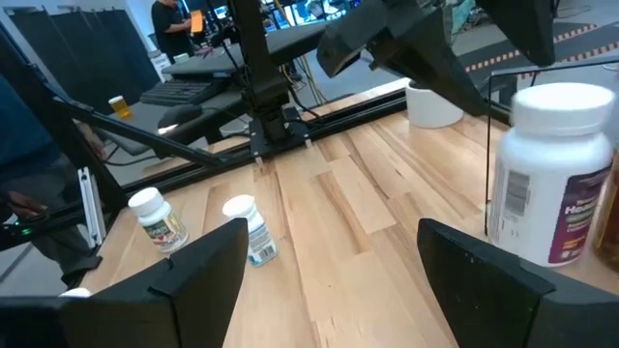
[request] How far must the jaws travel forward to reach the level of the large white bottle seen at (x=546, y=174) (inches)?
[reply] about 3.5 in
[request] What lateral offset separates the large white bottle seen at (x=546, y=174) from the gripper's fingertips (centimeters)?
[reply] right by 14.1 cm
